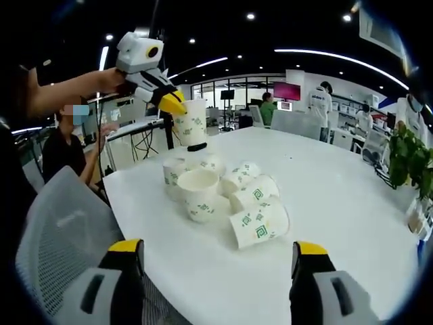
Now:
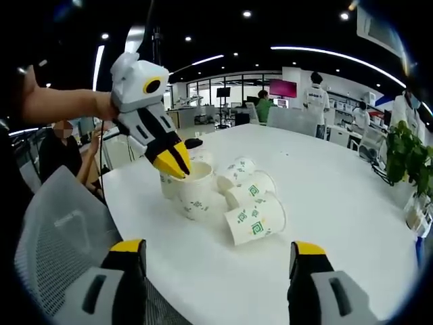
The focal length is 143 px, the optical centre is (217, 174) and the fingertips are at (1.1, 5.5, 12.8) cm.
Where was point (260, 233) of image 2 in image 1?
[264, 237]
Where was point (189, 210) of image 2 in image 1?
[196, 213]
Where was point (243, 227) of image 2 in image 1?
[248, 230]
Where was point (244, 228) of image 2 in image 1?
[248, 231]
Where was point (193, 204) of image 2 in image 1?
[200, 207]
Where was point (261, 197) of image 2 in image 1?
[265, 200]
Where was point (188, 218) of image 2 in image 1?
[193, 220]
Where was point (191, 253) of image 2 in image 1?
[194, 255]
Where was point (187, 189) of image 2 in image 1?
[192, 192]
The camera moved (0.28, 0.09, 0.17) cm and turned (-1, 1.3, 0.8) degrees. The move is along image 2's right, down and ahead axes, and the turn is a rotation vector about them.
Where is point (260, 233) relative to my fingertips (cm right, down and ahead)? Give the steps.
Match in image 1: (264, 237)
Lens distortion: too large to triangulate
Depth by eye ~ 18.8 cm
Right of the camera ~ 6.3 cm
Down from the camera ~ 8.6 cm
From the fingertips = (right, down, depth) - fingertips = (6.3, 8.6, 18.8) - (1.1, 5.5, 12.8) = (5.2, 3.1, 6.0) cm
Between the fingers? no
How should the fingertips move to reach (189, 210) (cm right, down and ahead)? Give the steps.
Match in image 1: (196, 213)
Lens distortion: small
Without the rotation = (196, 213) rotated by (1, -1.3, -0.8) degrees = (193, 211)
Shift in x = 193 - 189 = 4 px, too small to triangulate
Depth by eye ~ 24.7 cm
Right of the camera ~ -5.0 cm
Down from the camera ~ 6.4 cm
From the fingertips = (right, down, depth) - fingertips = (-5.0, 6.4, 24.7) - (1.1, 5.5, 12.8) = (-6.1, 0.9, 11.9) cm
Between the fingers? no
